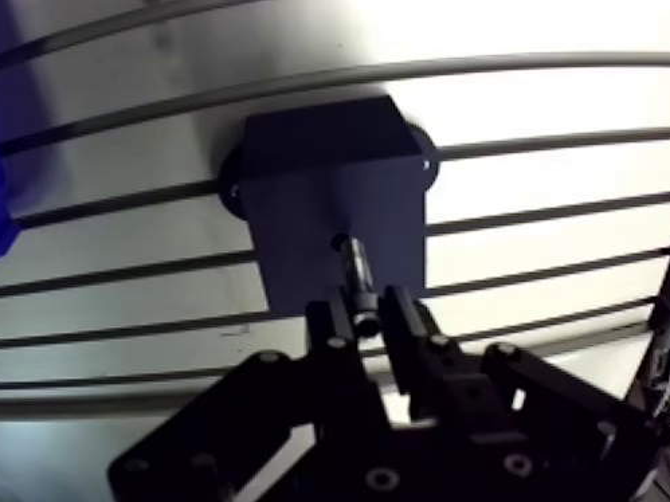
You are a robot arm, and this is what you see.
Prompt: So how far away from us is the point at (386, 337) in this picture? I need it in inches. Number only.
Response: 6.7

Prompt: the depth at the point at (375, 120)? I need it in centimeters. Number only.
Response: 23.1

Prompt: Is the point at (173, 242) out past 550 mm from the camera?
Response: Nope

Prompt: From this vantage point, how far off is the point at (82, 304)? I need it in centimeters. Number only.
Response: 31.5

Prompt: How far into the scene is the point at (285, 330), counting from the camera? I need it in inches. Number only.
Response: 13.6

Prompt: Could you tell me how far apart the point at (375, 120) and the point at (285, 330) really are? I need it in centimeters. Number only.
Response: 17.0

